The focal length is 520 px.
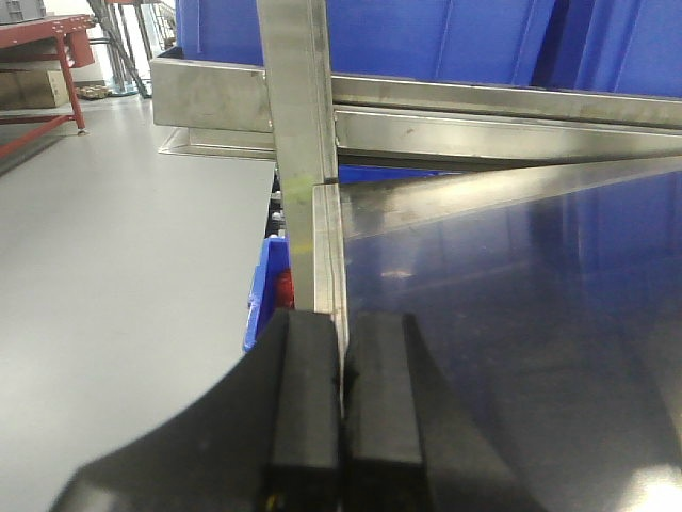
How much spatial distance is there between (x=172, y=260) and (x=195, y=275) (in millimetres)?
152

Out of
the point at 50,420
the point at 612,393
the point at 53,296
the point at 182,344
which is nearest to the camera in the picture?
the point at 612,393

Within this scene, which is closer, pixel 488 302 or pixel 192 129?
pixel 488 302

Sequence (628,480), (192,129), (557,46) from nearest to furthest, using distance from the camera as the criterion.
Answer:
(628,480) < (192,129) < (557,46)

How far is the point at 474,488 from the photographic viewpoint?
2.60 inches

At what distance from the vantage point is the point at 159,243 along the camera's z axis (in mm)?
1957

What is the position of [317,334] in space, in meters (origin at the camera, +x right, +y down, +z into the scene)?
(-0.003, 0.020, 0.104)

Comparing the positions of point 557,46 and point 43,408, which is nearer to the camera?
point 557,46

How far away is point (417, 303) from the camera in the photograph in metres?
0.35

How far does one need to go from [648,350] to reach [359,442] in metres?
0.29

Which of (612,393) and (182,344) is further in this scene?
(182,344)

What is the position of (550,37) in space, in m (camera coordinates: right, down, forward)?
(0.279, -0.247, 0.676)

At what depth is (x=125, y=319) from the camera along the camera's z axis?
1548mm

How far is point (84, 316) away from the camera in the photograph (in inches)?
62.07

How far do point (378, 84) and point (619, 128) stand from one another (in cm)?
26.3

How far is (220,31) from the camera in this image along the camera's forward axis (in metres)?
0.60

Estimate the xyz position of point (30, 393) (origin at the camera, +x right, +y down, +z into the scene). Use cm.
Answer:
(-73.6, 39.4, 130.2)

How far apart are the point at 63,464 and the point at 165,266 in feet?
2.57

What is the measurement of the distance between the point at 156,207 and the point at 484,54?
6.132ft

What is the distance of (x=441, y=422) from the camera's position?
0.261ft

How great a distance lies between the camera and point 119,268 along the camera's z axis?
71.56 inches

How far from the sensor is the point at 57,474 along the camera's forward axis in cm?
110.8

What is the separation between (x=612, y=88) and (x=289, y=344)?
0.63 meters
